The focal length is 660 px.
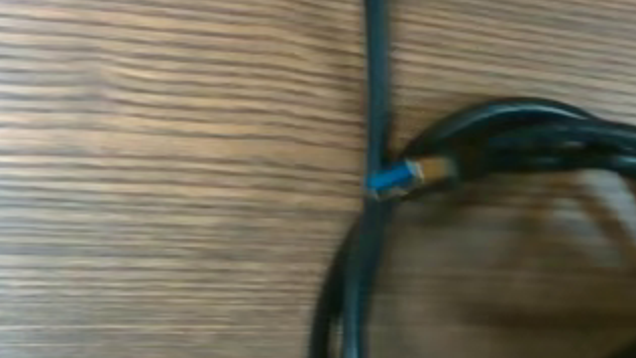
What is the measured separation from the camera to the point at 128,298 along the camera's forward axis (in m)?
0.158

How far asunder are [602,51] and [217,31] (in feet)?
0.342

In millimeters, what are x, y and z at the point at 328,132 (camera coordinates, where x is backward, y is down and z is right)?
(-166, -11, 3)

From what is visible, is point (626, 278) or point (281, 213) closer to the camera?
point (281, 213)

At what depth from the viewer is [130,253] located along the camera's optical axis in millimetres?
158

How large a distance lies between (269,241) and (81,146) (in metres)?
0.049

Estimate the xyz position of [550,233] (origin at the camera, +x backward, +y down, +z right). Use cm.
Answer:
(-17.9, 1.5, 6.5)

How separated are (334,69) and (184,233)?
0.178 feet

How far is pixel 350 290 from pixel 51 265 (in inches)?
2.82

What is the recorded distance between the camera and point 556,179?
179mm

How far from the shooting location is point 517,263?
178 millimetres

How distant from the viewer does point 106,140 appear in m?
0.156

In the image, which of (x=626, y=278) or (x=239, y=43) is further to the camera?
(x=626, y=278)

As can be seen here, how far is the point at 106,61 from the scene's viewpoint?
155 mm

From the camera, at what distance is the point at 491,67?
17.4 cm

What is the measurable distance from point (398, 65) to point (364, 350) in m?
0.074

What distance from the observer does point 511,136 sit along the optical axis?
0.563ft

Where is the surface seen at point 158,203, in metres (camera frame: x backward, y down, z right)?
(-0.159, 0.006, -0.038)

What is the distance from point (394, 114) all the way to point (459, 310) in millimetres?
56

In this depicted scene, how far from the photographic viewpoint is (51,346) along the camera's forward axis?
15.5cm
